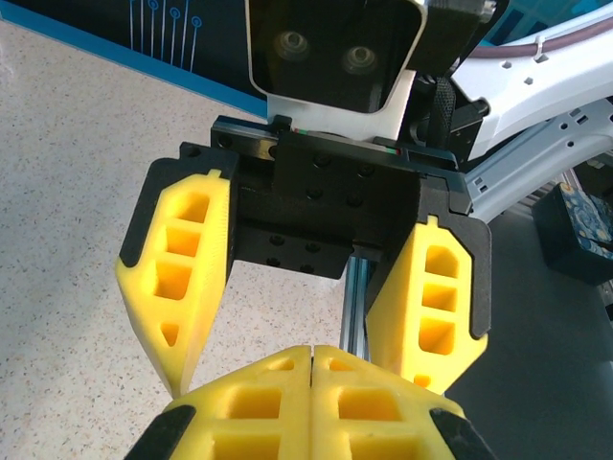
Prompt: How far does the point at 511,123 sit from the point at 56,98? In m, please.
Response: Just about 0.605 metres.

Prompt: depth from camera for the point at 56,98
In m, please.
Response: About 0.551 metres from the camera.

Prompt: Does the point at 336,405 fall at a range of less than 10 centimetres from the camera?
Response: yes

